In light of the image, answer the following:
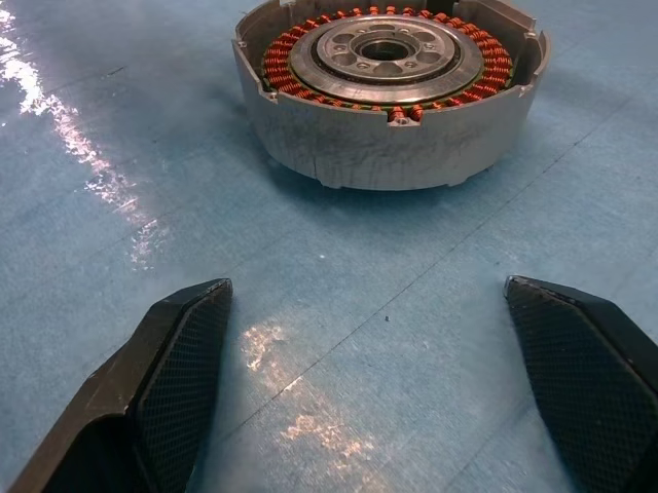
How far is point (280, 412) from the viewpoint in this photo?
90mm

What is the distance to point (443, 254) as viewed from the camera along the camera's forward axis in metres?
0.115

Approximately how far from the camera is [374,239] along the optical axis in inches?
4.68

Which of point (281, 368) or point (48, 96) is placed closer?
point (281, 368)

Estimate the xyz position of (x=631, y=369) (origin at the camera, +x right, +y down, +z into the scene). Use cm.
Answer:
(4.7, 1.9, 6.1)

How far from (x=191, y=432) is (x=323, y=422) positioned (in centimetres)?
2.8

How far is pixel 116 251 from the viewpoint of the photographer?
0.394 ft

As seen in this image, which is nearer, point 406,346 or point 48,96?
point 406,346

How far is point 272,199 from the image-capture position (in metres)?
0.131

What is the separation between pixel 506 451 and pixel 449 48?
11.4cm

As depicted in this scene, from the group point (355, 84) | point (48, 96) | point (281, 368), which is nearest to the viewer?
point (281, 368)

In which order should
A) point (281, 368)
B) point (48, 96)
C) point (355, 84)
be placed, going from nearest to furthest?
point (281, 368), point (355, 84), point (48, 96)

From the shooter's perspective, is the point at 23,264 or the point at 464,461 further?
the point at 23,264

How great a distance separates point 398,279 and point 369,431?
4.0 centimetres

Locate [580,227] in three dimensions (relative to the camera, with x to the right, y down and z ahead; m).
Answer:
(0.075, -0.006, 0.118)

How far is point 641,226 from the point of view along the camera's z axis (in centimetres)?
11.8

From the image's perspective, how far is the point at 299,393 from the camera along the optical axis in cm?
9.2

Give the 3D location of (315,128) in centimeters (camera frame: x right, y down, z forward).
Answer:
(-0.3, -3.0, 10.3)

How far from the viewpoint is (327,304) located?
0.106 metres

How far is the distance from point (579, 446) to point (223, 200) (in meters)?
0.111

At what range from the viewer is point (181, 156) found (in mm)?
146

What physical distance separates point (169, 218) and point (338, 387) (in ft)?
0.248

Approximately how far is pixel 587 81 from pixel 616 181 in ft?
0.201
